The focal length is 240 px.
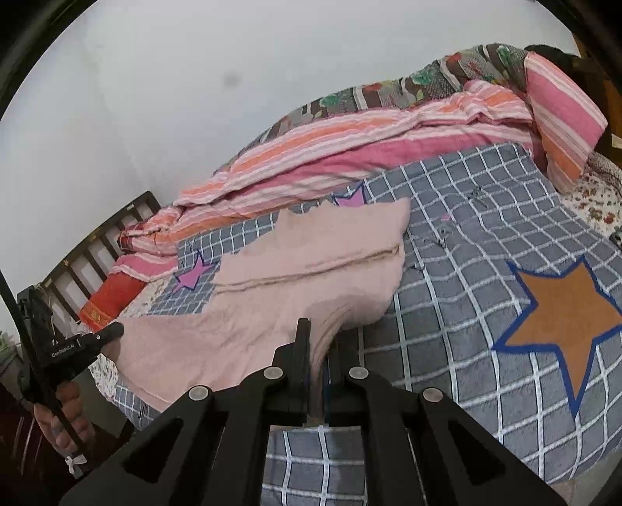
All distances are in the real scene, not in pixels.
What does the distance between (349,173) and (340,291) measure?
1.004 ft

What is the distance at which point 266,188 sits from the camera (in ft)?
1.906

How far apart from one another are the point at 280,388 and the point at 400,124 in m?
0.538

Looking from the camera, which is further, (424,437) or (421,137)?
(421,137)

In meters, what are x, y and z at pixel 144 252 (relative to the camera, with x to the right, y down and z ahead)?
(-0.727, -0.055, 0.830)

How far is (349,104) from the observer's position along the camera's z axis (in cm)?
53.5

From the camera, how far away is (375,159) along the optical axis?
46.5cm

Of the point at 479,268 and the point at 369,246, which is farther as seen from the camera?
the point at 369,246

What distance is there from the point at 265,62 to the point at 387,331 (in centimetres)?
86.5

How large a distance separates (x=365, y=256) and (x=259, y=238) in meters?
0.315

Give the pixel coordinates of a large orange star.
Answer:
(564,311)

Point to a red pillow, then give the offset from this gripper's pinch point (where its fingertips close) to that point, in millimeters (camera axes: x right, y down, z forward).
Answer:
(110, 296), offset (-820, 88, 565)

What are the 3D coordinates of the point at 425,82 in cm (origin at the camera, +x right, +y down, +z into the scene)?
(28.8, -47.8, 44.0)

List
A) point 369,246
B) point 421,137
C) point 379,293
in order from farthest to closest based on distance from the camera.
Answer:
point 421,137
point 369,246
point 379,293

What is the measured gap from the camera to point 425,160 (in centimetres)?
41.5

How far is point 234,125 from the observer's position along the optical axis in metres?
0.765

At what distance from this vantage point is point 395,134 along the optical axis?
44.3 centimetres

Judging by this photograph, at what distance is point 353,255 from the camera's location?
1.140 feet

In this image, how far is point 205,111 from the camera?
29.71 inches
